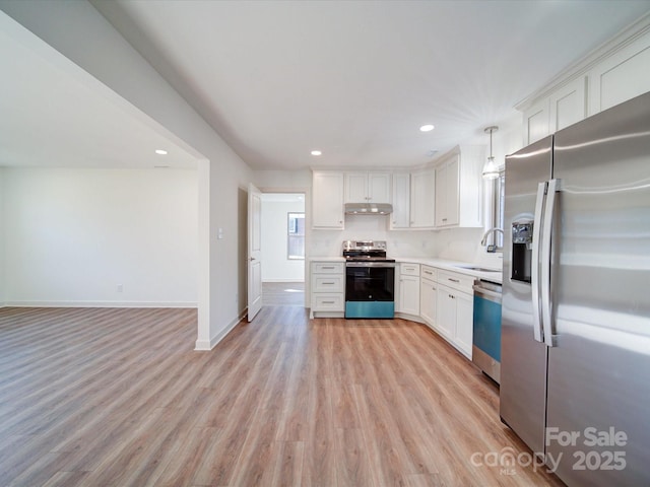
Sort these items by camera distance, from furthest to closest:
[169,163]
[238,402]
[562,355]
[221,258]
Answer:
[169,163]
[221,258]
[238,402]
[562,355]

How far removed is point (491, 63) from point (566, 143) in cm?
94

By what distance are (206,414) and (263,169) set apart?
3.89 meters

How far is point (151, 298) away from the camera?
4559 mm

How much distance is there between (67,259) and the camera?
14.7 feet

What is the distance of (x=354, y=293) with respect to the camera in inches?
156

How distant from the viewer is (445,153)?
3.61 meters

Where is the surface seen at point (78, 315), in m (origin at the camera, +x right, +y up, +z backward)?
(-4.03, -1.17, -4.05)

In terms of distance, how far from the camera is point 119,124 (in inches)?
106

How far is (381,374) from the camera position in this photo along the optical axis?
2.33 m

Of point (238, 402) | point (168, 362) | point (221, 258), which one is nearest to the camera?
point (238, 402)

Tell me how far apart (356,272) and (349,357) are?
1505mm

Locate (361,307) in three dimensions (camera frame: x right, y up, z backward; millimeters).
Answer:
(575, -1028, -3951)

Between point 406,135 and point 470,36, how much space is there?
1487mm

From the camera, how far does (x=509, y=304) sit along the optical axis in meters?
1.61

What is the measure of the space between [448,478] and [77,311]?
567cm

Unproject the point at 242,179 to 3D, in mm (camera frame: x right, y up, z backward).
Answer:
(-1350, 1052, -4043)

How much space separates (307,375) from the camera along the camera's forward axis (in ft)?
7.57

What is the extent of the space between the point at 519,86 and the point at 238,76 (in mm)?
2252

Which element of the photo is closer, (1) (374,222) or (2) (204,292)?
(2) (204,292)

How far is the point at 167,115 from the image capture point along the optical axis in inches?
79.8

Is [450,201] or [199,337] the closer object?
[199,337]

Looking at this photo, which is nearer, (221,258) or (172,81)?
(172,81)
